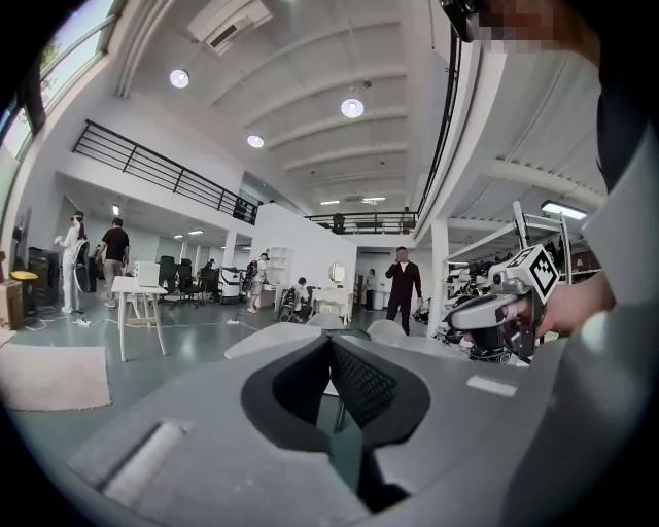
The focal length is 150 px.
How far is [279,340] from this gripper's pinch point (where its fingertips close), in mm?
853

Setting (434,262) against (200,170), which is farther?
(200,170)

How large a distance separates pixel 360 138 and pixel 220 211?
5.890 metres

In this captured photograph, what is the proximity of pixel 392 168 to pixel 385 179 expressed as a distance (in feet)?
2.789

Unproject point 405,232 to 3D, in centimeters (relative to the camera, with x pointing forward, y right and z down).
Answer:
(571.9, 305.1, -105.8)

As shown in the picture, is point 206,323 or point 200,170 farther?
point 200,170

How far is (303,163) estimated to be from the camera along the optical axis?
6599mm

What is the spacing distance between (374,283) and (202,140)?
8.184 metres

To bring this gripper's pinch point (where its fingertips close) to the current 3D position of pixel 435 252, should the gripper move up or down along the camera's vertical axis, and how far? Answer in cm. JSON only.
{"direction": "up", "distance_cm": 17.2}

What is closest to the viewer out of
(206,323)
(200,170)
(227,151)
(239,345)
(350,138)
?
(239,345)

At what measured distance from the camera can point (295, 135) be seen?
16.732 feet

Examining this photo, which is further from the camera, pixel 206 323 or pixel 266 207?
pixel 266 207

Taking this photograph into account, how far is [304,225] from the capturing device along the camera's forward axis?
4.864 meters

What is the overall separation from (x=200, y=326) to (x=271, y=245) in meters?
3.437

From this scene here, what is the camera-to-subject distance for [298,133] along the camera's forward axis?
5046mm

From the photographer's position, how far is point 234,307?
392.1 cm

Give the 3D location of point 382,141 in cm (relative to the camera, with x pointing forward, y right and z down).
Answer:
(513.8, 217.6, -469.7)

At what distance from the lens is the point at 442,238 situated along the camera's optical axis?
2610mm

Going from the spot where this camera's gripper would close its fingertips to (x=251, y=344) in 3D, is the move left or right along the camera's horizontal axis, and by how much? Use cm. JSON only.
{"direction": "left", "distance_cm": 40.0}

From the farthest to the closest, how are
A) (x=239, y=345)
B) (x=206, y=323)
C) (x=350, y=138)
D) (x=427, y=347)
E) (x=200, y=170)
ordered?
(x=350, y=138) → (x=200, y=170) → (x=206, y=323) → (x=427, y=347) → (x=239, y=345)

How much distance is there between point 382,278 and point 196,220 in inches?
279.95

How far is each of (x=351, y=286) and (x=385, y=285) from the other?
2658 millimetres

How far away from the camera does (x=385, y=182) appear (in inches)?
287.05

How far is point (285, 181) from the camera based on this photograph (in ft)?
24.348

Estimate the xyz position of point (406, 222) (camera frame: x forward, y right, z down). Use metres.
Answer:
(5.652, 3.079, -1.420)

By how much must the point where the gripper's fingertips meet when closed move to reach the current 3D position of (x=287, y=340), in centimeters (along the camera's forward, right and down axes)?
(70.6, -23.9, 41.6)

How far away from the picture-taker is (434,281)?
2630 mm
